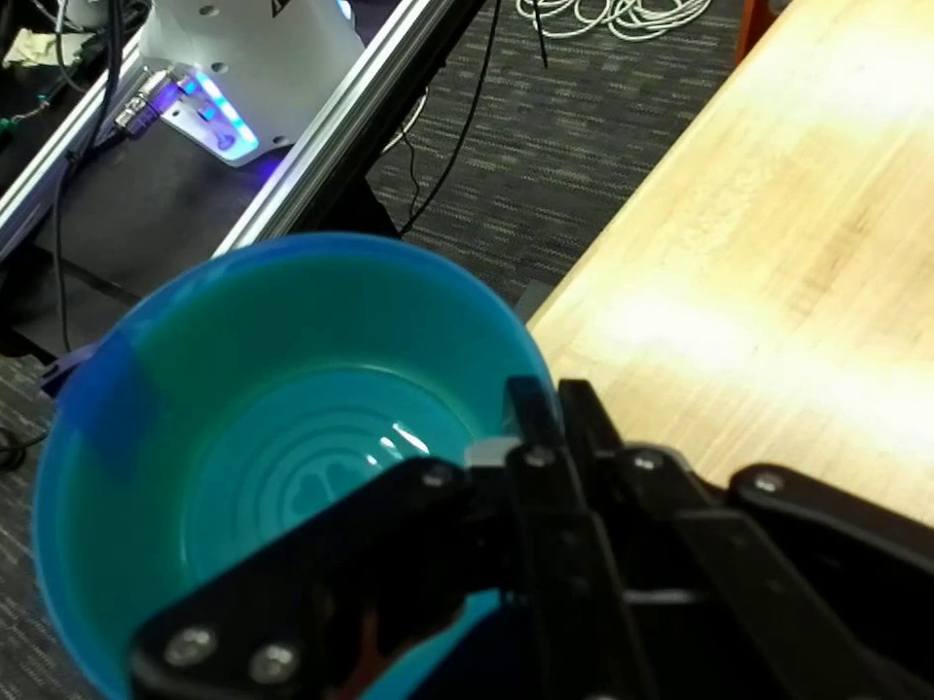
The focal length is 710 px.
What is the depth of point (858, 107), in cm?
34.3
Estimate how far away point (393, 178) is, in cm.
170.0
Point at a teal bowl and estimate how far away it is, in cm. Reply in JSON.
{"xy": [314, 363], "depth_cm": 21.2}
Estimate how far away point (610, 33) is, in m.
1.703
